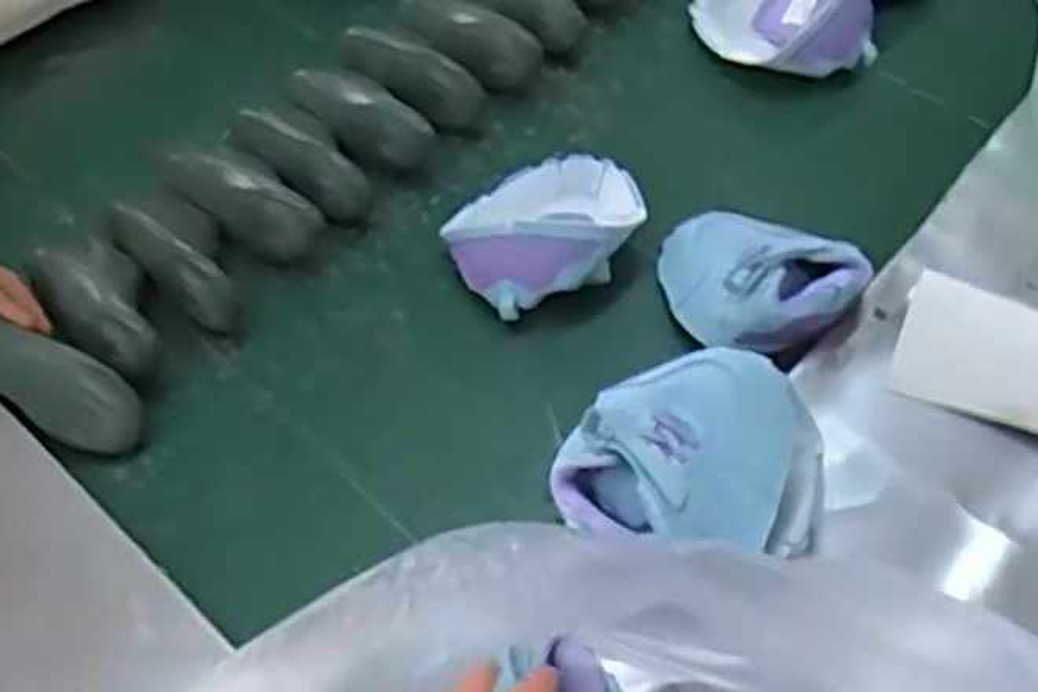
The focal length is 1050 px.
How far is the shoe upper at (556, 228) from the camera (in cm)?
82.7
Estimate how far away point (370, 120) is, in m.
0.901
